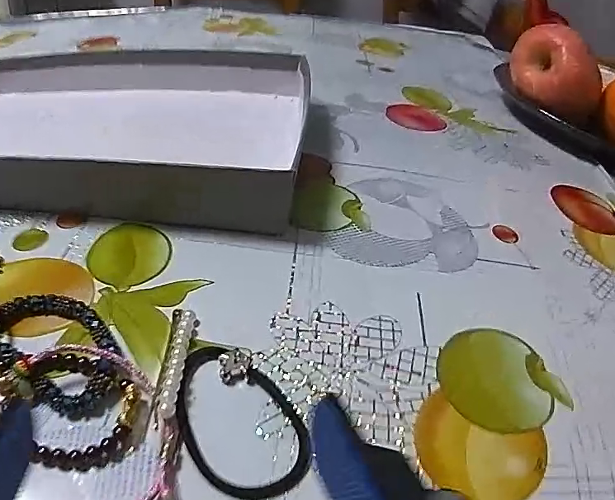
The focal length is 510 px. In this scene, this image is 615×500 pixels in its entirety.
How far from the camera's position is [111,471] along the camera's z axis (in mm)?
143

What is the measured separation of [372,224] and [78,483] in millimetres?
193

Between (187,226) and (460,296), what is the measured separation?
13.9 cm

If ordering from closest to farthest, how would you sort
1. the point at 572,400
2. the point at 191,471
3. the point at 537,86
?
the point at 191,471 → the point at 572,400 → the point at 537,86

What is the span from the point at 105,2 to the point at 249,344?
4.933 ft

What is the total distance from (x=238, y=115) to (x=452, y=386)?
9.96 inches

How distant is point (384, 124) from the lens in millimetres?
386

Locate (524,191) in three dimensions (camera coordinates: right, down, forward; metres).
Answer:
(0.153, -0.041, 0.329)

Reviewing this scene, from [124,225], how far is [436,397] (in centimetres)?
17.2

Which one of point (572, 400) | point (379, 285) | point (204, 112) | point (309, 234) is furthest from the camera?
point (204, 112)

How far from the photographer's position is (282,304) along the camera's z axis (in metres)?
0.216

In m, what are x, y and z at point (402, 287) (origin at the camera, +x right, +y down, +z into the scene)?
(0.045, 0.017, 0.235)

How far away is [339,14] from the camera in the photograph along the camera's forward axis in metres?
1.336

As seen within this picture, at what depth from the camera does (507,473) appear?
0.161 meters

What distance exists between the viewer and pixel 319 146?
1.124 ft

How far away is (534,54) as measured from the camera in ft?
1.307

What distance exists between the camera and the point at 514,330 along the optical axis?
0.221 m

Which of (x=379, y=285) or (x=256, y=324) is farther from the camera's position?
(x=379, y=285)

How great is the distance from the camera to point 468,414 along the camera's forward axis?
0.592ft

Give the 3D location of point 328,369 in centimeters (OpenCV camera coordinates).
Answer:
(0.9, 4.5, 19.0)

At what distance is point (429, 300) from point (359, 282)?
34 millimetres

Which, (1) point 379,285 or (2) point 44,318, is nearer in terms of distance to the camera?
(2) point 44,318
